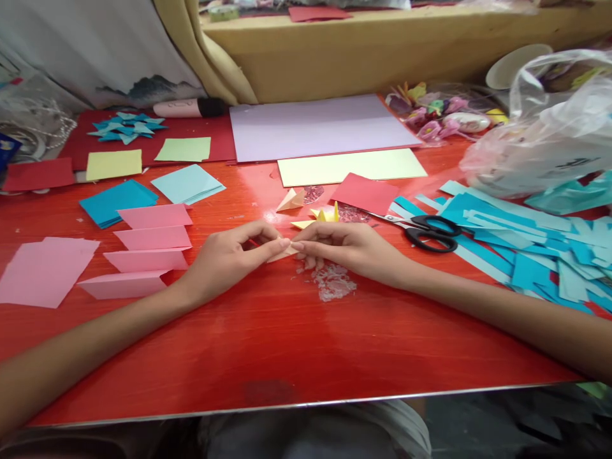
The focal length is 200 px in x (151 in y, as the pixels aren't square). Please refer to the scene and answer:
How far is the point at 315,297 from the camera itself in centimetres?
20.7

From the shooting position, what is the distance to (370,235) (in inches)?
7.52

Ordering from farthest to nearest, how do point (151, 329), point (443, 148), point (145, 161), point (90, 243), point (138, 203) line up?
point (443, 148) → point (145, 161) → point (138, 203) → point (90, 243) → point (151, 329)

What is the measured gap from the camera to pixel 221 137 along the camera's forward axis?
13.45 inches

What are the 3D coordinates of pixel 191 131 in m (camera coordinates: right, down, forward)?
(-0.210, -0.240, 0.343)

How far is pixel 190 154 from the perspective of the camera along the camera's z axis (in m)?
0.302

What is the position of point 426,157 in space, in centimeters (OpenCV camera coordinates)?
(18.1, -14.8, 36.6)

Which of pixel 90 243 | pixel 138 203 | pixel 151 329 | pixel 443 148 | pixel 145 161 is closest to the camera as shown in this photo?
pixel 151 329

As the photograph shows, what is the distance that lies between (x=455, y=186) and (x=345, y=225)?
8.93 inches

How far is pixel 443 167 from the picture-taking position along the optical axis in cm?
35.6

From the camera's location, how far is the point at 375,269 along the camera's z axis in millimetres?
184

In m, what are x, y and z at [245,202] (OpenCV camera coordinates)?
(-0.084, -0.049, 0.265)

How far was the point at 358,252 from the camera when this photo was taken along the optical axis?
186mm

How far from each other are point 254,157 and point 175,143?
148 millimetres

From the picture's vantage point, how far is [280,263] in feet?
0.728

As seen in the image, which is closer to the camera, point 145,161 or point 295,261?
point 295,261

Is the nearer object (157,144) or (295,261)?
(295,261)

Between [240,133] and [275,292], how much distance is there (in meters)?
0.347

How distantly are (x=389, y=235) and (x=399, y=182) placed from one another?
11.6 centimetres

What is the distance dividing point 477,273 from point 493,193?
153 millimetres

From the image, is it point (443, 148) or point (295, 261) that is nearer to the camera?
point (295, 261)

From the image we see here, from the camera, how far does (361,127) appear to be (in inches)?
15.77

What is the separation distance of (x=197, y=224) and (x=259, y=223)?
0.110 m
